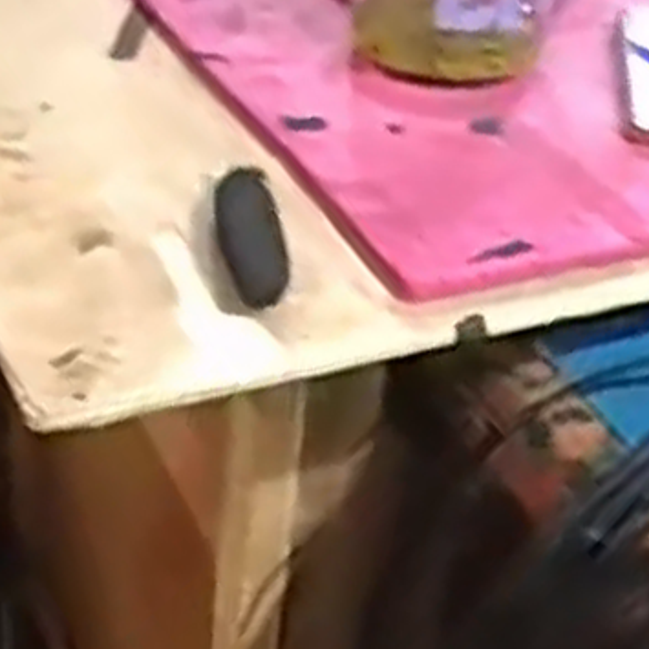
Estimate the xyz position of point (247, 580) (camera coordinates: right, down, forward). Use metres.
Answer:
(-0.040, 0.133, 0.718)

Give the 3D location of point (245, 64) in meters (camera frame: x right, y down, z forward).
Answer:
(-0.042, -0.139, 0.726)

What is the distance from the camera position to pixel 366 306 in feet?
1.878

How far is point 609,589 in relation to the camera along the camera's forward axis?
549 mm

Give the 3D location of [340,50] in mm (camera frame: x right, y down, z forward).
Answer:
(9, -150, 743)

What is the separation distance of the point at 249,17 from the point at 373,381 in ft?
0.791

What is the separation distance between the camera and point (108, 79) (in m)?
0.719

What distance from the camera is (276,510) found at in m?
0.688

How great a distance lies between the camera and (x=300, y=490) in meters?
0.683

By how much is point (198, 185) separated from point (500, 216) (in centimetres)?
13.6

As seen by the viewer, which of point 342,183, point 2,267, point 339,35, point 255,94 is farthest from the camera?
point 339,35

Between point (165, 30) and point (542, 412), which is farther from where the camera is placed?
point (165, 30)

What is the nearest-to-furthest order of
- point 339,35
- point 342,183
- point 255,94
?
point 342,183 → point 255,94 → point 339,35

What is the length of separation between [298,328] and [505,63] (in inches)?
9.37

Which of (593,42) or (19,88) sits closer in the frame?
(19,88)

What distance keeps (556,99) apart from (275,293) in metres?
0.235

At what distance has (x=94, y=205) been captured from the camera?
1.994 ft

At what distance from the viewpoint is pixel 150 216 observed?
0.603 m

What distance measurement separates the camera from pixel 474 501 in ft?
2.198

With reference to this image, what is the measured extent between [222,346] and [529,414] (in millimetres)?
153

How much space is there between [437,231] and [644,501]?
5.70 inches

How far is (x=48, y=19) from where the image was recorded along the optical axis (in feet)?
2.592

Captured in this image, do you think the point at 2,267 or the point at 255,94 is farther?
the point at 255,94
